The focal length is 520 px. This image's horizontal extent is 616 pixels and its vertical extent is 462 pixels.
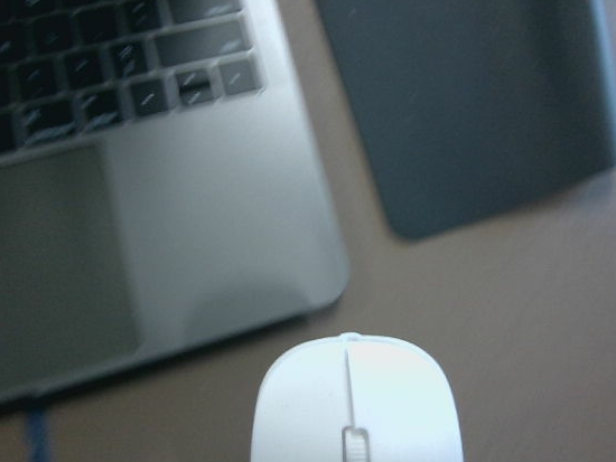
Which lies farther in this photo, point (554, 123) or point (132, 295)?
point (554, 123)

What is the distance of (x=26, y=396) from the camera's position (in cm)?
20.6

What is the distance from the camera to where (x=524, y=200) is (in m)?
0.236

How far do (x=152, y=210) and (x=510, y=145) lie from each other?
0.163 meters

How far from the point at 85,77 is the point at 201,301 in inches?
4.27

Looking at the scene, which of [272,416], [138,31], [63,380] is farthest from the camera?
[138,31]

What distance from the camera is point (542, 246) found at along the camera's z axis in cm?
23.3

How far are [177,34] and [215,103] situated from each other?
3.6 centimetres

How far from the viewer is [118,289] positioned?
0.213 m

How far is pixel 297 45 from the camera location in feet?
0.786

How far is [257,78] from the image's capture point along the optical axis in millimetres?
230

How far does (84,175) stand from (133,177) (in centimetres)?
2.0

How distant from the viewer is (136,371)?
0.212 metres

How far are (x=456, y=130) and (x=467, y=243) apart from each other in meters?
0.053

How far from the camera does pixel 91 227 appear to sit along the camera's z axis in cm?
21.6

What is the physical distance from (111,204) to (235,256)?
56mm

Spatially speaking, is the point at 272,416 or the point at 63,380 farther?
the point at 63,380

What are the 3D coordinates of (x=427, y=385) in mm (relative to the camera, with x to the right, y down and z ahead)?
(31, 40, 137)

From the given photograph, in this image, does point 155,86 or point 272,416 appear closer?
point 272,416

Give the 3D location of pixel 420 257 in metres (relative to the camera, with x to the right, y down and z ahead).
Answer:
(0.049, 0.012, 0.228)

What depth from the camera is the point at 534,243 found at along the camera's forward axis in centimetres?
23.3

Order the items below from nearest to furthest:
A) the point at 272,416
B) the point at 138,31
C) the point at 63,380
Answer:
the point at 272,416
the point at 63,380
the point at 138,31

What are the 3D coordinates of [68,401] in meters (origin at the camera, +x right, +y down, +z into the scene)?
(-0.094, 0.067, 0.208)
